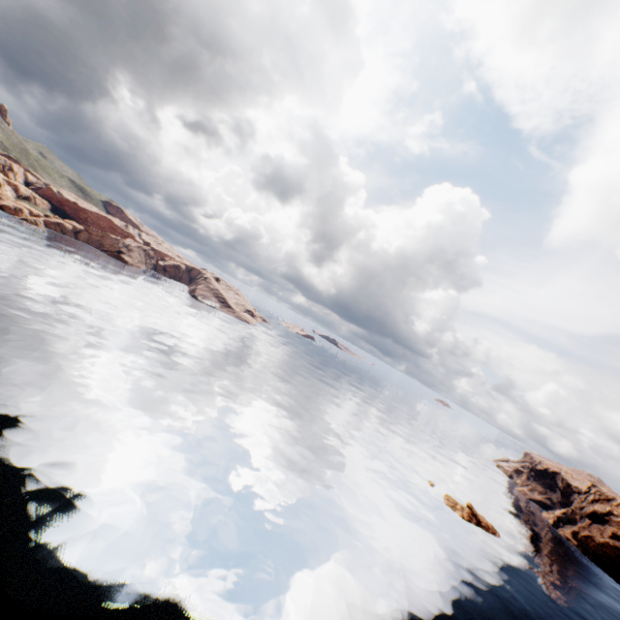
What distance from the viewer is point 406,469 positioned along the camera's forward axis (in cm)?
6425

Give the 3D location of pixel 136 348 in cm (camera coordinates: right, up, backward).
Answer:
(-2870, -631, -5116)

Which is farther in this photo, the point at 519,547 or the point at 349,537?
the point at 519,547

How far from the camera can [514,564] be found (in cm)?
4853

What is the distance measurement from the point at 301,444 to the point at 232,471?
1755cm

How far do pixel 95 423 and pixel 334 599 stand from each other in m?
26.3

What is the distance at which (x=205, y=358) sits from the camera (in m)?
64.2

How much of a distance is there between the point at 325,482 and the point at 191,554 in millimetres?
22872

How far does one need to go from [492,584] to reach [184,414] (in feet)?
148

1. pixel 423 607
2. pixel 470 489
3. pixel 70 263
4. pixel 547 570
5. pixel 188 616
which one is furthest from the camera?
pixel 70 263

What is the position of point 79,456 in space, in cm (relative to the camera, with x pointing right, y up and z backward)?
(-1882, -1201, -2536)

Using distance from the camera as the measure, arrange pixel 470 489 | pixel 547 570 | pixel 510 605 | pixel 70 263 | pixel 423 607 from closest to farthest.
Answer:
1. pixel 423 607
2. pixel 510 605
3. pixel 547 570
4. pixel 470 489
5. pixel 70 263

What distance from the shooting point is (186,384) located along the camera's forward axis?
48375mm

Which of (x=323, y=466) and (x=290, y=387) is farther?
(x=290, y=387)

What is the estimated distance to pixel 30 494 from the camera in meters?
20.5

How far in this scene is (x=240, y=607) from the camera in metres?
20.7

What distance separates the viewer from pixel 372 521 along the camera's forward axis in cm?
3894

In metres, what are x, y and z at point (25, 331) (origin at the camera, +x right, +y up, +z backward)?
(-35.48, -2.72, -38.69)

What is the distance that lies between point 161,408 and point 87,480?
48.4 feet

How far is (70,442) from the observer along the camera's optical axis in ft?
86.1

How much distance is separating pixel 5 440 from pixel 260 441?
27.0m

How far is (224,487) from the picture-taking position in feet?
101

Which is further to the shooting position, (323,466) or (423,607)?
(323,466)
